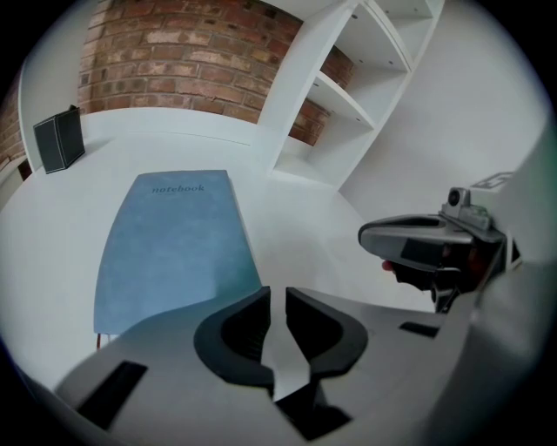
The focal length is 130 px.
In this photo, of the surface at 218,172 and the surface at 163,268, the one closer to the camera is the surface at 163,268.
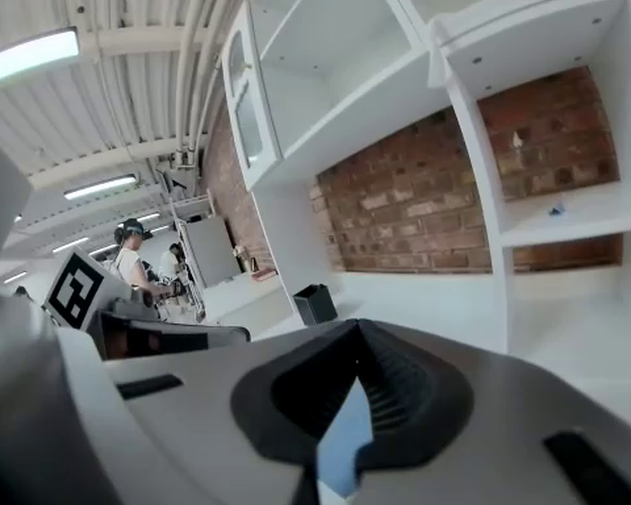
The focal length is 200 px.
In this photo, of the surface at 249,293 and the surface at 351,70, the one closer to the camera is the surface at 351,70.
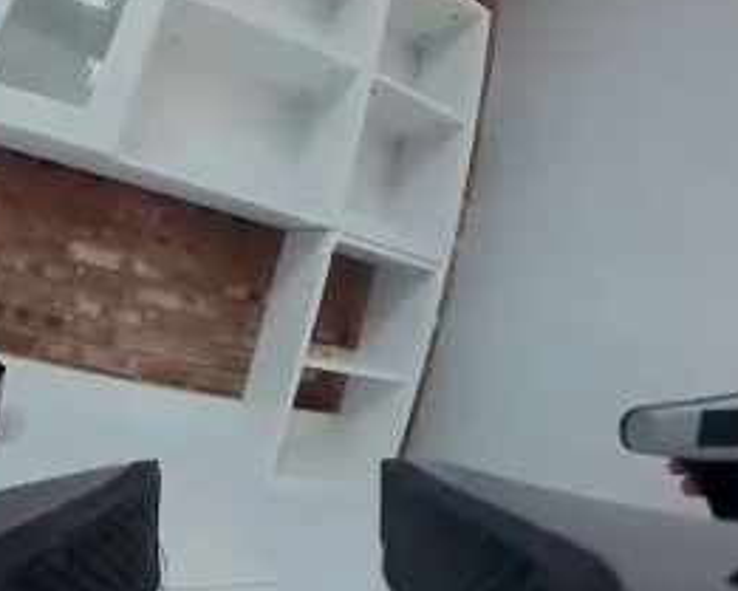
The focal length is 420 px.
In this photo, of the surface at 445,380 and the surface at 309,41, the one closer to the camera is the surface at 309,41.
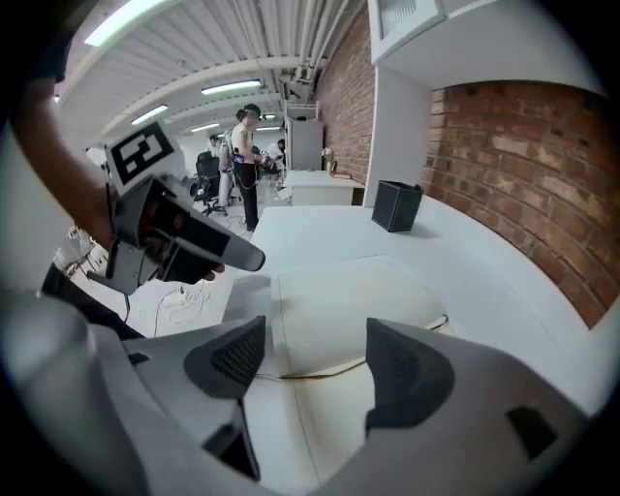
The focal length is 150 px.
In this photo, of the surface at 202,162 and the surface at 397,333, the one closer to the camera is the surface at 397,333.
